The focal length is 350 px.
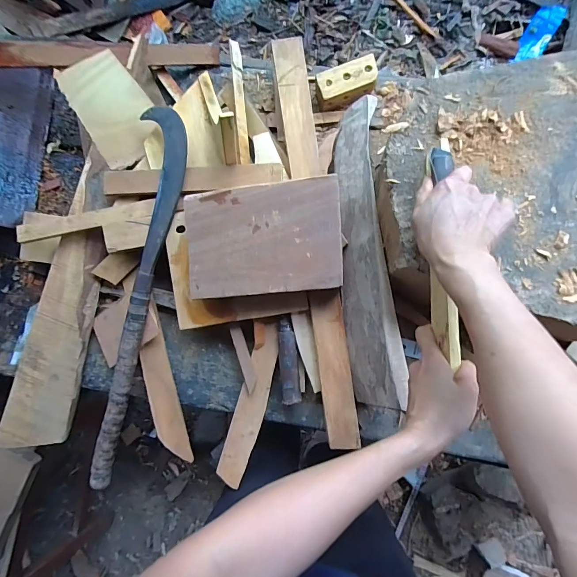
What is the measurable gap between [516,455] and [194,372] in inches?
20.36

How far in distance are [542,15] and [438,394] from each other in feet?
4.733

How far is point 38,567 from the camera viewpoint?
3.060ft

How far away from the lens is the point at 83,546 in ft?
3.937

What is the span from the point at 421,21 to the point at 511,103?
41.62 inches

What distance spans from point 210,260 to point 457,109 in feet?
1.267

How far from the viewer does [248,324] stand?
59.4cm

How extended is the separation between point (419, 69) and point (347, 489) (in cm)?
135.3

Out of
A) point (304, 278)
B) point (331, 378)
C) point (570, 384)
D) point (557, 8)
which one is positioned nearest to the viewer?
point (570, 384)

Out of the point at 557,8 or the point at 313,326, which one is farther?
the point at 557,8

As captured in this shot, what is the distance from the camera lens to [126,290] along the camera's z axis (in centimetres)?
62.5

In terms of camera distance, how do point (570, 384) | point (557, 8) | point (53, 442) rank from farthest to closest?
1. point (557, 8)
2. point (53, 442)
3. point (570, 384)

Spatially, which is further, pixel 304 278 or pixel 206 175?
pixel 206 175

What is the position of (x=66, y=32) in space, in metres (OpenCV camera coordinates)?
(-0.785, -0.906, 1.234)

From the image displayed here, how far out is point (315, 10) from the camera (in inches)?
49.58

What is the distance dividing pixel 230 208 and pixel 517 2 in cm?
136.8

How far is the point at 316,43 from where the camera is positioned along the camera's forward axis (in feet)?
4.142

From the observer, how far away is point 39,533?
1.183m

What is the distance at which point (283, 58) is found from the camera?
56.0 centimetres

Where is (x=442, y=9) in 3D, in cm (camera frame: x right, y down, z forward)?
(53.4, -96.7, 120.6)

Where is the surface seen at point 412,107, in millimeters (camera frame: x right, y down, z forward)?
(161, -235, 452)

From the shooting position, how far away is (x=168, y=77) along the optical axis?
0.677 meters

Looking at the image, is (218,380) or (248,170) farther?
(218,380)
